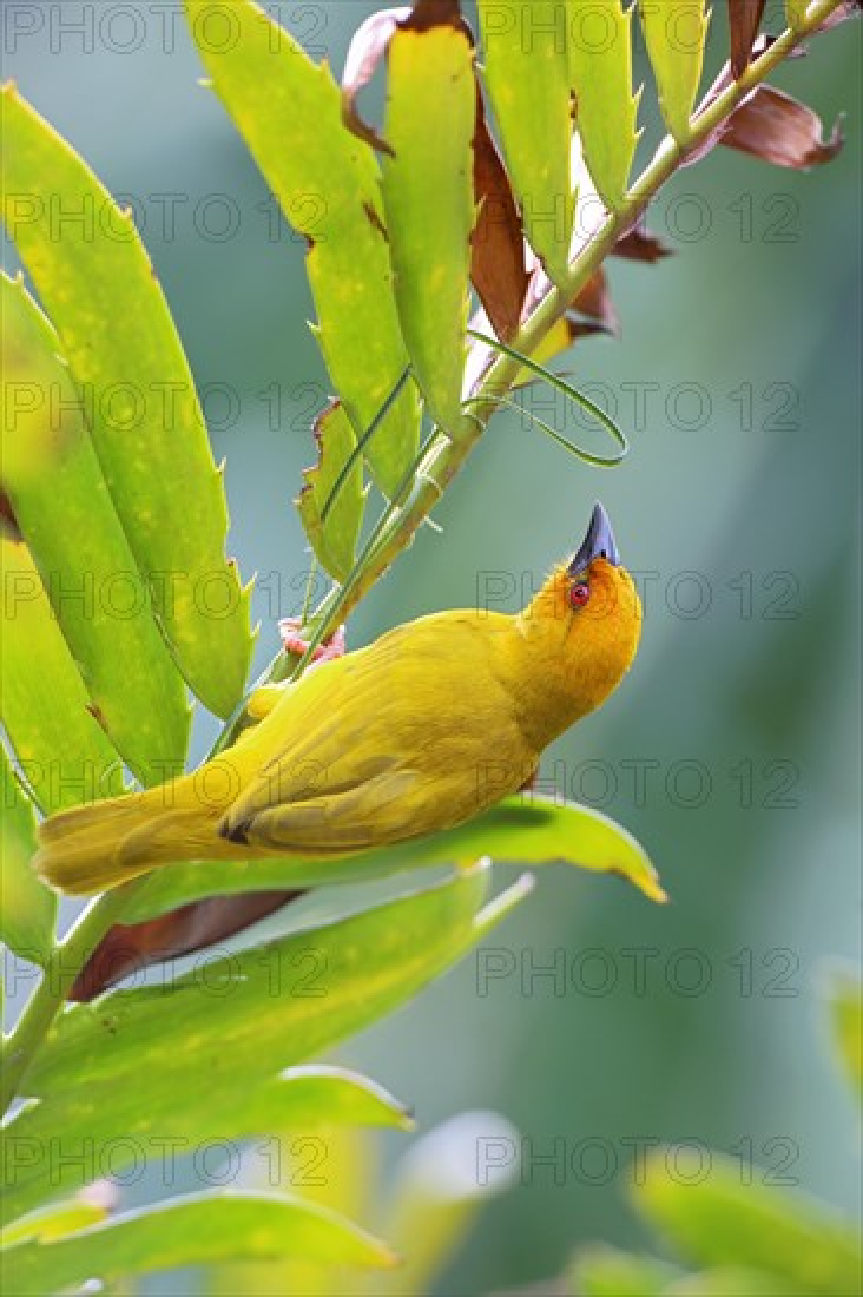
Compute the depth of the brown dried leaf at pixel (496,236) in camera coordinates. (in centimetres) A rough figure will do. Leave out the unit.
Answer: 48
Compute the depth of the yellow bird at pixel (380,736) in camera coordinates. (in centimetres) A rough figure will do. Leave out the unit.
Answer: 58
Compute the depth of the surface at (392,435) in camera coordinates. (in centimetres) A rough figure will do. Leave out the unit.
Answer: 50
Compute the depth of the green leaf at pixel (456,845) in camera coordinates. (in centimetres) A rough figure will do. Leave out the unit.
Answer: 53
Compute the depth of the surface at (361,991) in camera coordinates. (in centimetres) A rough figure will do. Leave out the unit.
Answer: 51
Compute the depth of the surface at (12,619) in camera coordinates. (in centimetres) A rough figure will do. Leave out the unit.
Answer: 48
